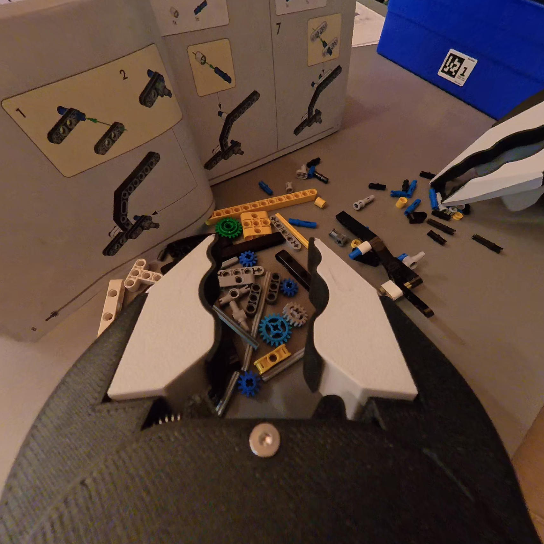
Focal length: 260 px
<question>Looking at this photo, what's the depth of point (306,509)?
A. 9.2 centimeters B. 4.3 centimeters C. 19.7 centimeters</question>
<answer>B. 4.3 centimeters</answer>
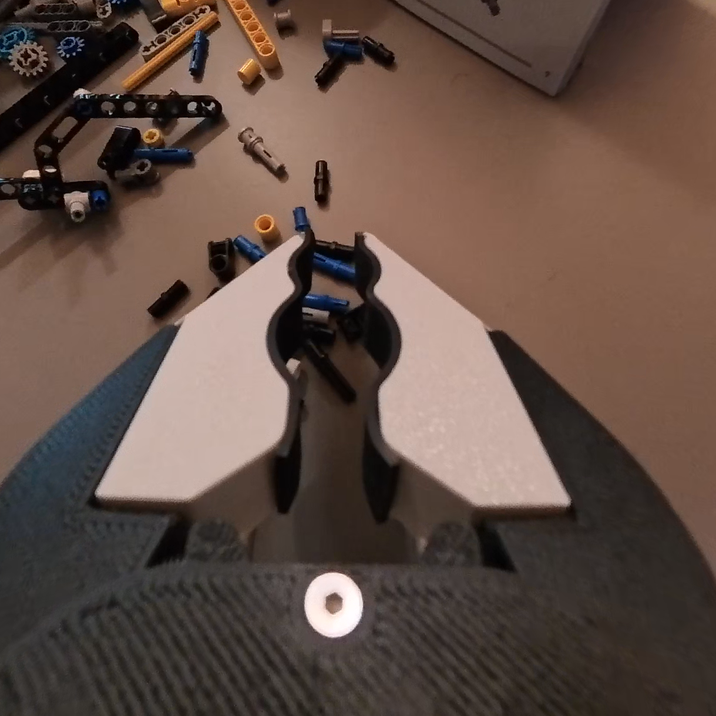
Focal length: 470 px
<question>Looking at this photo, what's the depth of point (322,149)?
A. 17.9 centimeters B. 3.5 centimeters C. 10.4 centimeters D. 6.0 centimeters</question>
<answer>A. 17.9 centimeters</answer>
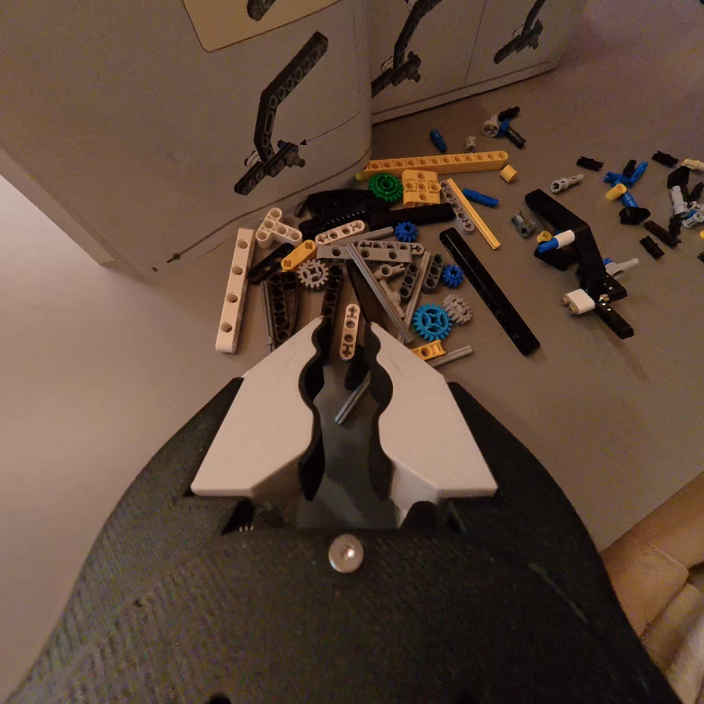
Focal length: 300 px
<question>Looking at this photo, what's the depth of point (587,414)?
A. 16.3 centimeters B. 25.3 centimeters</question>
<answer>A. 16.3 centimeters</answer>
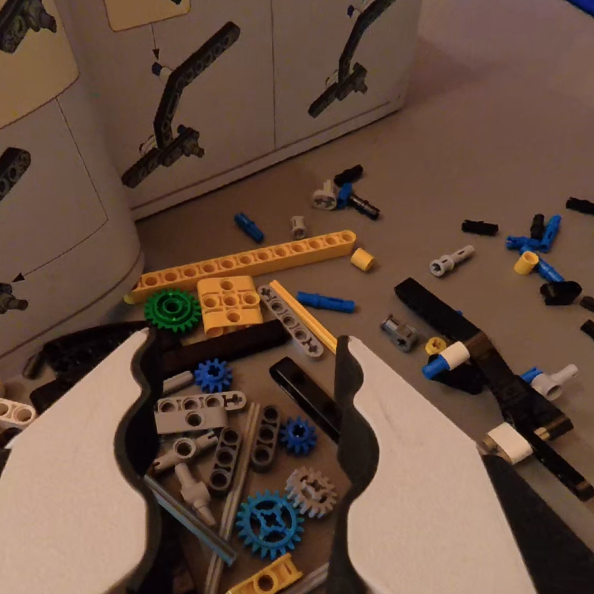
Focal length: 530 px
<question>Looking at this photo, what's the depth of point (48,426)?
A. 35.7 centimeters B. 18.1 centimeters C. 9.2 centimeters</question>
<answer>C. 9.2 centimeters</answer>
